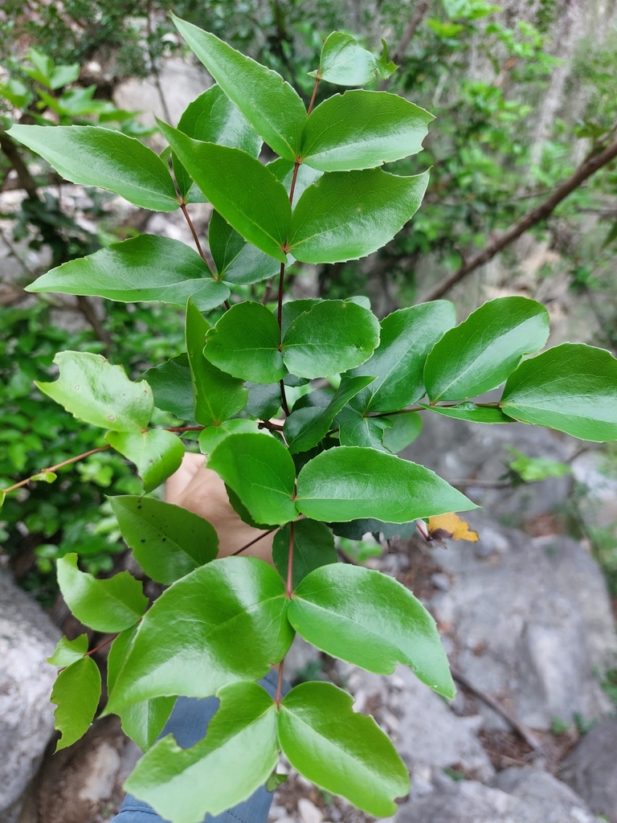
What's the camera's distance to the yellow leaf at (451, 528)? Roughly 32.0 centimetres
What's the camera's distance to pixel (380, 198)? Roughly 26.0 centimetres
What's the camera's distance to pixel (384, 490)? Roughly 24.5 centimetres
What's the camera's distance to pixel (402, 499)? Roughly 24.0 centimetres
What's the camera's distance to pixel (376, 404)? Roughly 31.7 centimetres
